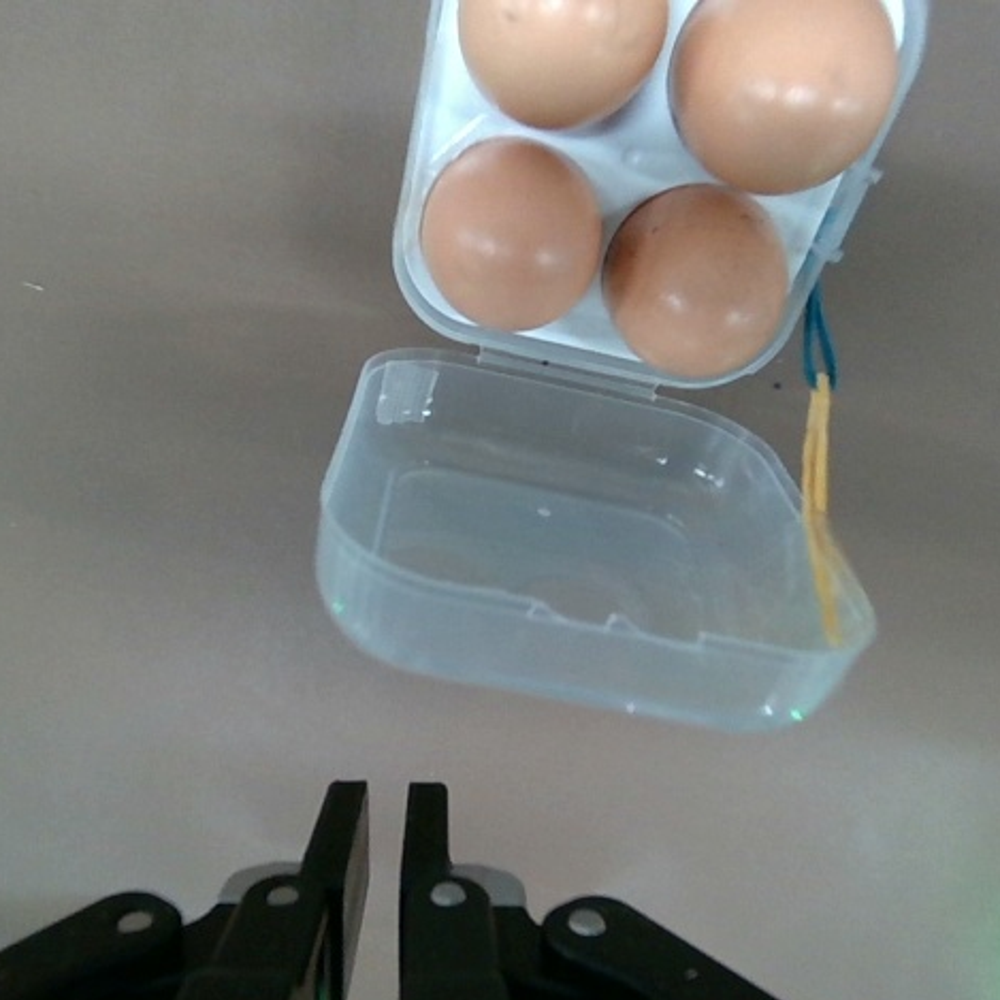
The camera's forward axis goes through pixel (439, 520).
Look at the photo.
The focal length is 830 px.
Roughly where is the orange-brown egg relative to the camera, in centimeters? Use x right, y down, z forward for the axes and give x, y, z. (1.6, -6.5, 18.4)
